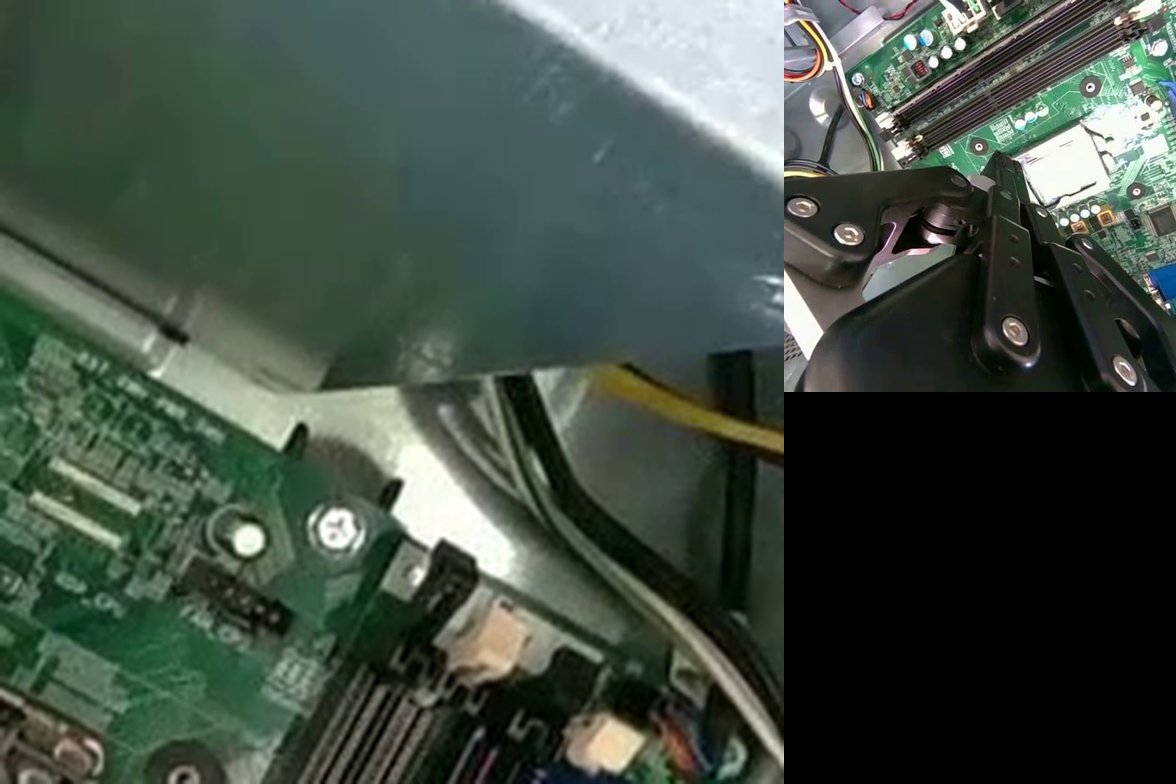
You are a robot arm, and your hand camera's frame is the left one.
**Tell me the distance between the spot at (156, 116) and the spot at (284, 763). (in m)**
My estimate is 0.123 m.

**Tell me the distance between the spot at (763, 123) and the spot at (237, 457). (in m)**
My estimate is 0.144 m.

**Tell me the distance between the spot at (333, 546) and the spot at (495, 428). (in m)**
My estimate is 0.030 m.

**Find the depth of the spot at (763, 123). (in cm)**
Its depth is about 8.3 cm.

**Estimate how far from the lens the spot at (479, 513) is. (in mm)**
Approximately 239 mm.

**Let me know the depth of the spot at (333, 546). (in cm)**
Depth: 22.0 cm.

